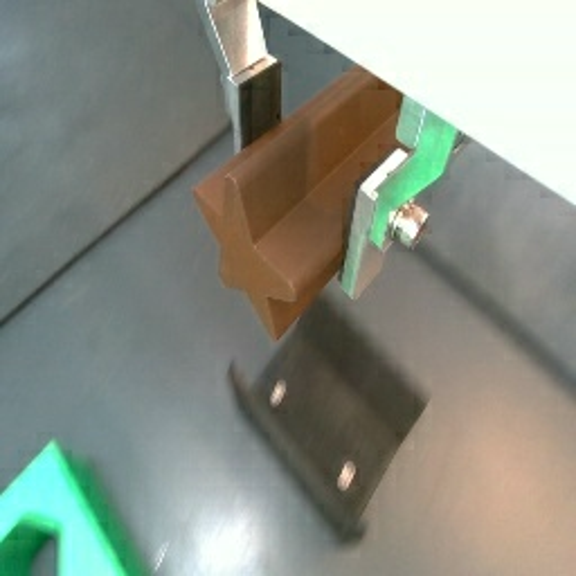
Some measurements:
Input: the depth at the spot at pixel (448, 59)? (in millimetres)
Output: 67 millimetres
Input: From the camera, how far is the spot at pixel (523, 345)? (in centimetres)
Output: 33.8 centimetres
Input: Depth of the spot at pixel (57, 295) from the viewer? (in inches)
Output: 14.0 inches
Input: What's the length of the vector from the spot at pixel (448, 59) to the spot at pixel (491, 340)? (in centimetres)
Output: 33.1 centimetres
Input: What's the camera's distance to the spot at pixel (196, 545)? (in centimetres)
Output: 27.2 centimetres
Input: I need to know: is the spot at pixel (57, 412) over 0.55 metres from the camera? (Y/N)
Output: N
